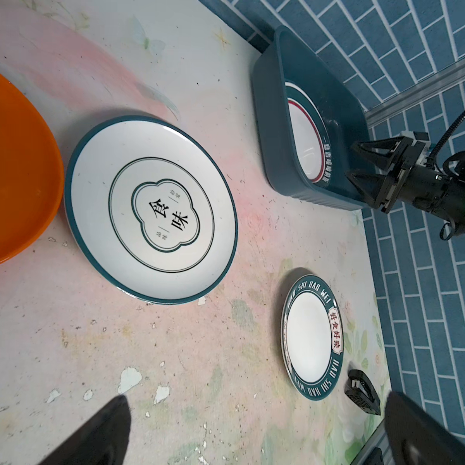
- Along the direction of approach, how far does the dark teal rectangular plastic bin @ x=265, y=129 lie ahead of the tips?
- Approx. 37.9 cm.
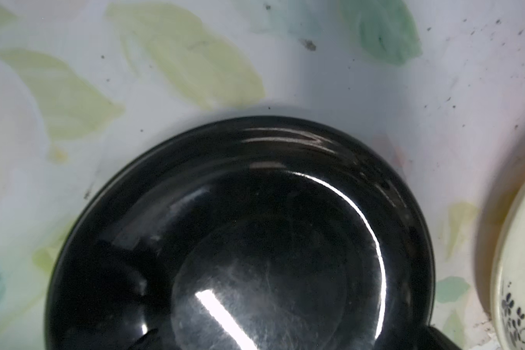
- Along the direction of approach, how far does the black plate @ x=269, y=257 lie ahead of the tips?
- Approx. 2.9 cm.
